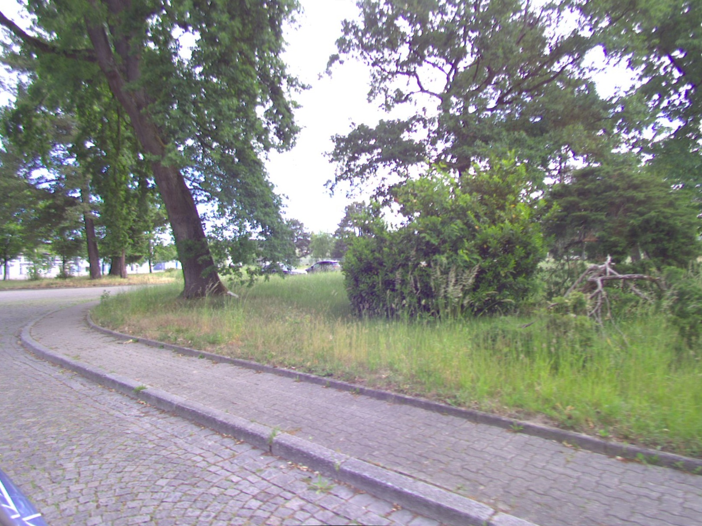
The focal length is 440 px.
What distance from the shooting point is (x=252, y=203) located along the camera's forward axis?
44.0ft

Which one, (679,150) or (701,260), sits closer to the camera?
(701,260)

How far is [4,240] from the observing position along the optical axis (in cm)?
4102

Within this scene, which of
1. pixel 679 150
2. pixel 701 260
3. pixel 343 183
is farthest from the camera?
pixel 679 150

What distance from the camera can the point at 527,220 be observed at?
29.9 feet

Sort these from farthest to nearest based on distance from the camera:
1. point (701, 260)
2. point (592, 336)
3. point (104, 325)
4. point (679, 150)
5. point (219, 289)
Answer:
point (679, 150) > point (219, 289) > point (104, 325) > point (701, 260) > point (592, 336)

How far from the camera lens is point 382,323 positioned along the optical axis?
868 cm

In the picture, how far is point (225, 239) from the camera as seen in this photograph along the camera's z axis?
39.0 ft

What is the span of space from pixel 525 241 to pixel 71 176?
3058cm

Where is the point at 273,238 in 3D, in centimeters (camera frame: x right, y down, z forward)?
(-233, -72, 1310)

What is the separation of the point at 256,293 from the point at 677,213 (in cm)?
1243

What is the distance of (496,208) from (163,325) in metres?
7.67

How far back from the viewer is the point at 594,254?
10.7 m

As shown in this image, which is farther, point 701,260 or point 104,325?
point 104,325

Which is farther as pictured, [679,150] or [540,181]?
[679,150]

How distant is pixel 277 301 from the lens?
579 inches

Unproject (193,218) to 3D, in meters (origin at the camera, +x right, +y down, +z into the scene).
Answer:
(-5.24, -1.46, 14.48)

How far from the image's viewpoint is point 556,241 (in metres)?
9.68

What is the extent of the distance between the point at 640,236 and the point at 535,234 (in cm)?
206

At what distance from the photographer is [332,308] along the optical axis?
1190 centimetres

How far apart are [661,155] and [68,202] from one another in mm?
40174

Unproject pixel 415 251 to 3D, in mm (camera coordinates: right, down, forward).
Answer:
(1429, -240, 9799)

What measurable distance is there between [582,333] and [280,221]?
11545 mm
